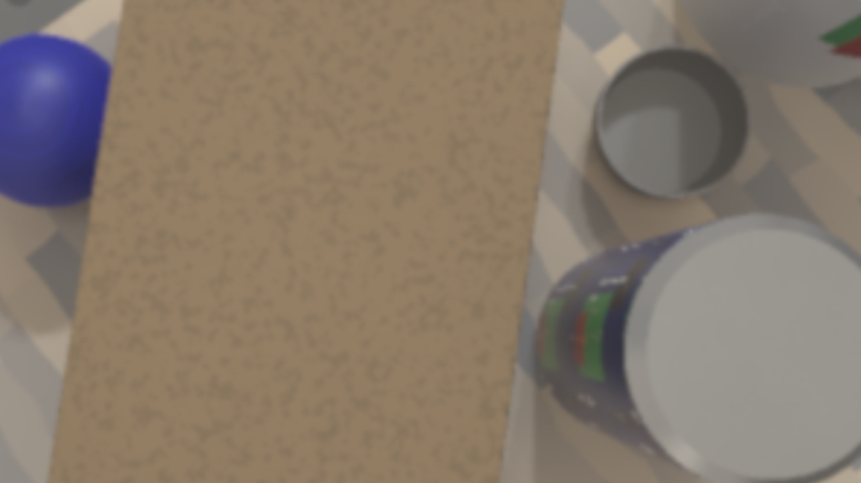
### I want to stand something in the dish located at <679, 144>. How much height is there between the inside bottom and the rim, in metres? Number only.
0.02

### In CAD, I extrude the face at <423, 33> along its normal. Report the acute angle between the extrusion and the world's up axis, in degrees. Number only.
0

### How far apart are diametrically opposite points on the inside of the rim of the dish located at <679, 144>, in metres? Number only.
0.05

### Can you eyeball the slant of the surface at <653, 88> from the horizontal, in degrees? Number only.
0

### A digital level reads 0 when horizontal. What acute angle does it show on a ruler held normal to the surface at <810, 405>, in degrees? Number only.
90

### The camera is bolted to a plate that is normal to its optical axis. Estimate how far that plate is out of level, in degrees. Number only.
6

